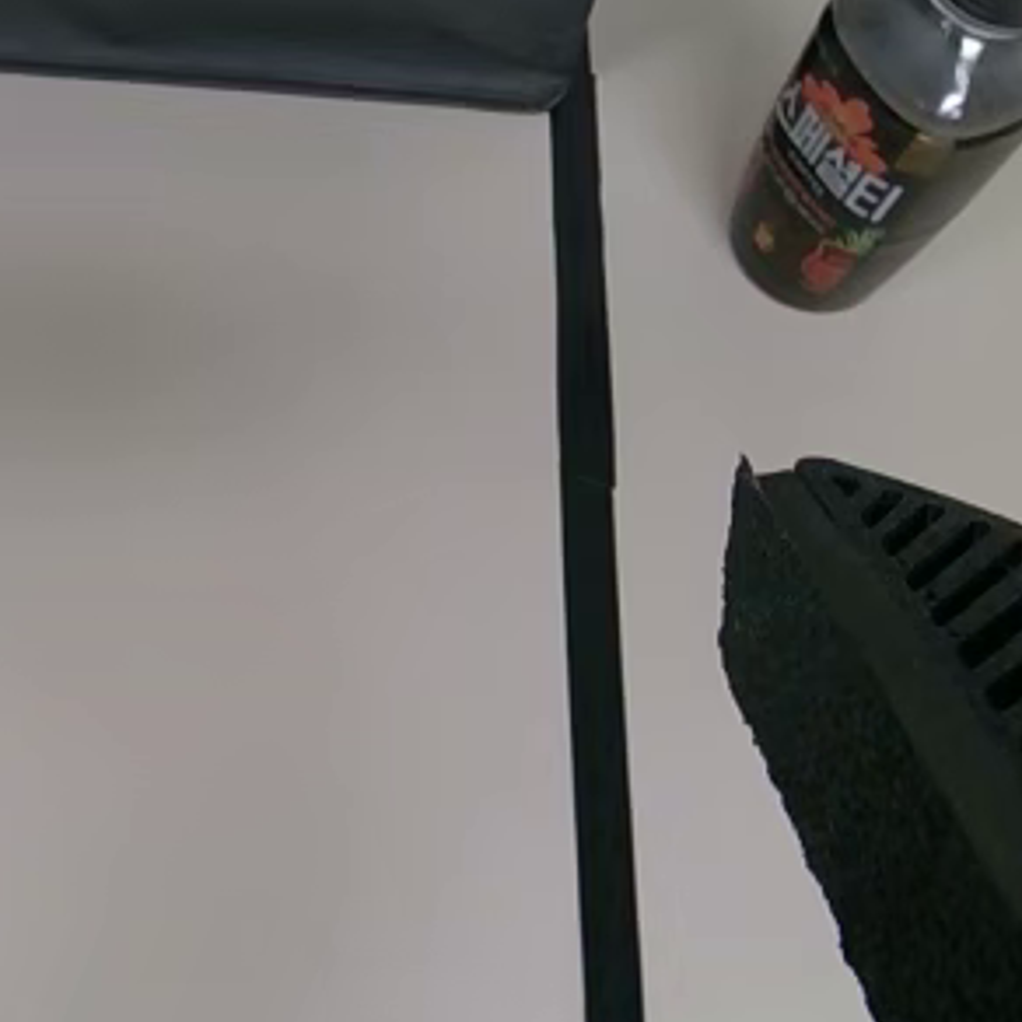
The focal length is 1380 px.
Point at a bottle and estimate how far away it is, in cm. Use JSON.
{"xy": [932, 64], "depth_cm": 39.5}
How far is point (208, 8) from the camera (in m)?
0.50
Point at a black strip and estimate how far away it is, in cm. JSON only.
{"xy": [582, 309], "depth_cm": 50.1}
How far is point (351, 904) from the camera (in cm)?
40.9
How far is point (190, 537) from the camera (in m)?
0.45
